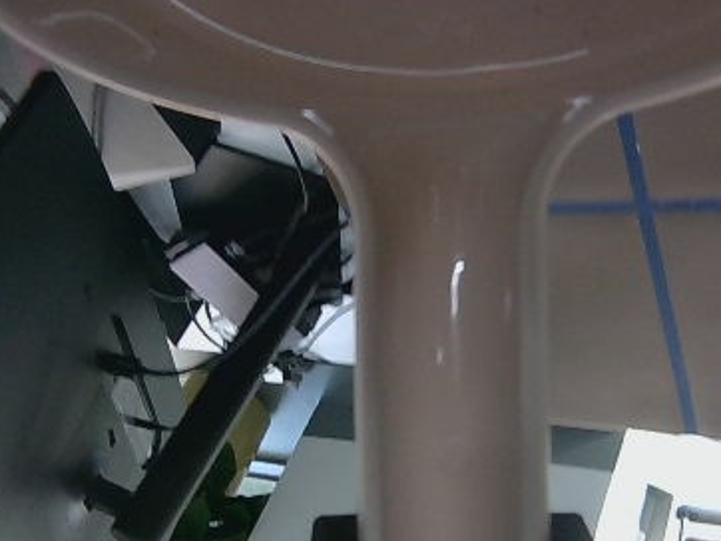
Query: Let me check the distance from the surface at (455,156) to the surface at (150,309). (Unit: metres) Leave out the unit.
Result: 0.804
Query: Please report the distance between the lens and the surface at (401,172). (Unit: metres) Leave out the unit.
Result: 0.163
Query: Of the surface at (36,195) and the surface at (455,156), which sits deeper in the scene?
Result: surface at (36,195)
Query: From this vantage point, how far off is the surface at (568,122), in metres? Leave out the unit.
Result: 0.164
